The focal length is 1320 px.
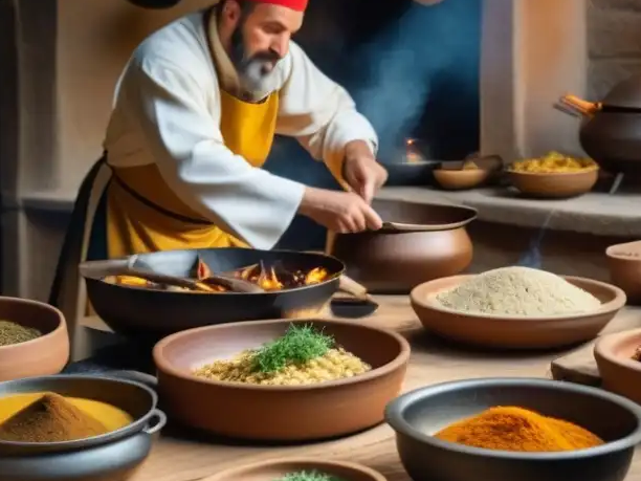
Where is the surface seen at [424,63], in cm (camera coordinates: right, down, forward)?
(44, -74, 551)

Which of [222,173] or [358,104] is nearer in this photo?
[222,173]

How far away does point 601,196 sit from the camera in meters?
4.50

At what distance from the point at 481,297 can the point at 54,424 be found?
0.93 metres

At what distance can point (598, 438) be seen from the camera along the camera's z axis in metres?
1.67

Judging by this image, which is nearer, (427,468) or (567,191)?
(427,468)

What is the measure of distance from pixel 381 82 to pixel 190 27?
2.38m

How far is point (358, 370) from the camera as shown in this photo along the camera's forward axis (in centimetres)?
191

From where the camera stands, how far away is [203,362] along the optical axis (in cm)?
203

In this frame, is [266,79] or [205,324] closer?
[205,324]

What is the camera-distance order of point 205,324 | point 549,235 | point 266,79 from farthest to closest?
point 549,235 > point 266,79 > point 205,324

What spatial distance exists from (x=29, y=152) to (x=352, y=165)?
2.30 m

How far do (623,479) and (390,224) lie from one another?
1166 mm

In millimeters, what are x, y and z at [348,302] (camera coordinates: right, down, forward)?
(55, 121, 2606)

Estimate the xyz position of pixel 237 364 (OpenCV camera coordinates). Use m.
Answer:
(-0.12, 0.18, 1.91)

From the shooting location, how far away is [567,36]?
4990 millimetres

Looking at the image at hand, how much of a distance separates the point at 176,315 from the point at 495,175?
290 cm

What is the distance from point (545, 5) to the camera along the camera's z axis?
4936mm

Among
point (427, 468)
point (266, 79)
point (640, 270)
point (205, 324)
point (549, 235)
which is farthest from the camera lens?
point (549, 235)

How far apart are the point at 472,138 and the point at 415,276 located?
2777 mm

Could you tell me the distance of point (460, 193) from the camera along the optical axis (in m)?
4.73

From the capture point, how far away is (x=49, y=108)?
17.3 ft

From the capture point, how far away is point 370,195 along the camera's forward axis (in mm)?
3156
